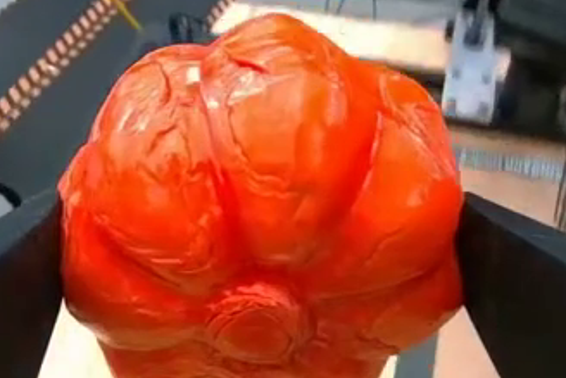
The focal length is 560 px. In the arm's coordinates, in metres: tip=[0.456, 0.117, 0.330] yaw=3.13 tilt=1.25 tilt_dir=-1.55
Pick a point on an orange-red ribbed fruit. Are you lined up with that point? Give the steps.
Orange-red ribbed fruit: at (259, 192)
Where the gripper would land if lowered straight down: (263, 225)
Error right in the image ≈ -0.001 m
Error up in the image ≈ -0.018 m, ignoring height (the point only appears above the landing spot because of the viewpoint)
Image right, in the arm's axes = (cos(yaw), sin(yaw)) = (cos(3.13), sin(3.13)) = (-1.000, 0.012)
Image up, in the arm's axes = (-sin(yaw), cos(yaw)) = (-0.012, -1.000)
Move = error right · image right + error up · image up = -0.001 · (-1.000, 0.012) + (-0.018) · (-0.012, -1.000) = (0.001, 0.018) m
Target = tip + move = (0.456, 0.117) + (0.001, 0.018) = (0.457, 0.135) m
Distance to move = √(0.001² + 0.018²) = 0.018 m
Lined up (within 0.02 m)? 0.018 < 0.02, so yes
